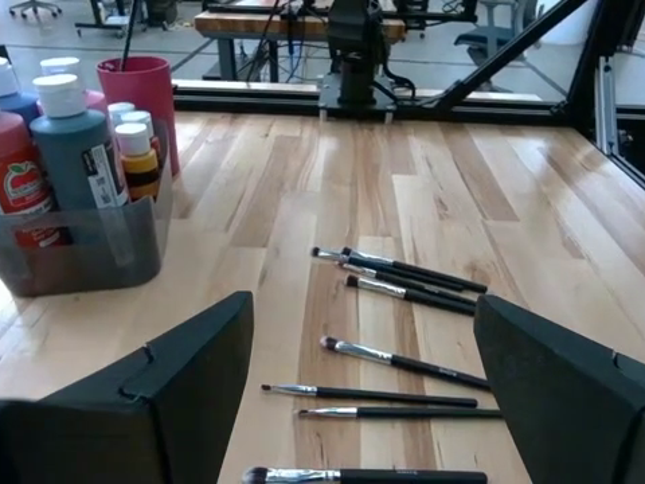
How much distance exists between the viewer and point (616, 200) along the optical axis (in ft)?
1.704

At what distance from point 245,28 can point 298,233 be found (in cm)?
145.2

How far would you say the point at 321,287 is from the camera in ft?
1.244

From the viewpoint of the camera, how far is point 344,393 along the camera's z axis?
0.944 feet

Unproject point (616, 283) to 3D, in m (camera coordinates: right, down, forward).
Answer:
(0.269, 0.038, 0.392)

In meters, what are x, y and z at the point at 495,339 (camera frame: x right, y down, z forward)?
(0.038, 0.021, 0.095)

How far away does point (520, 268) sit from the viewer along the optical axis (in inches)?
15.98

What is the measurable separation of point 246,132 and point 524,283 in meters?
0.460

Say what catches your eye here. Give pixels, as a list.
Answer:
- dark handle [128,38]

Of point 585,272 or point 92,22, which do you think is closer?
point 585,272

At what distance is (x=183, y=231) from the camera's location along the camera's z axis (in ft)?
1.467

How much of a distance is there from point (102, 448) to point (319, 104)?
0.712m

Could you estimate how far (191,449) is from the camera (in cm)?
7.0

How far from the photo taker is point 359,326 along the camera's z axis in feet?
1.126

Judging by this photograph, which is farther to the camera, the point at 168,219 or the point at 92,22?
the point at 92,22

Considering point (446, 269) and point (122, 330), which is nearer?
point (122, 330)

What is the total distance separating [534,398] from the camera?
8.1cm

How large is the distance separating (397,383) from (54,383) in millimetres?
233
